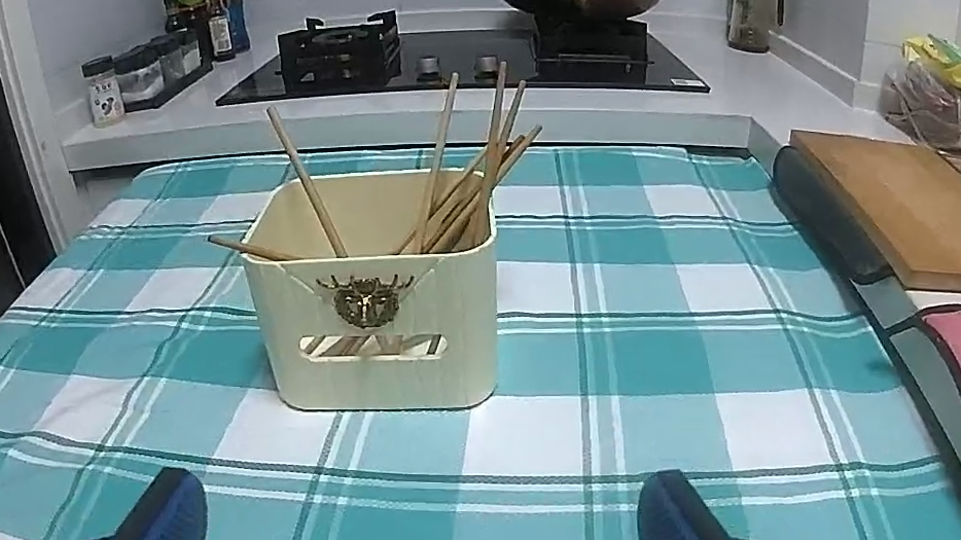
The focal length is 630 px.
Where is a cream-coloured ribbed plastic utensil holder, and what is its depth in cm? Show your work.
Location: (442, 313)
Edges: (252, 294), (495, 288)
Size in pixels = √((495 - 252)² + (294 - 288)²) = 243 px
Physical size ≈ 15.3 cm
Distance from the camera = focal length · physical size / size in pixels = 630 · 15.3 / 243 = 39.7 cm
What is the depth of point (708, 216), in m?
0.637
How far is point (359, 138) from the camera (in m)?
0.834
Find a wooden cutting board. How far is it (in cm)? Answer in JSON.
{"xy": [934, 229], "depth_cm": 43.4}
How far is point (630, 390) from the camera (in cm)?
43.7
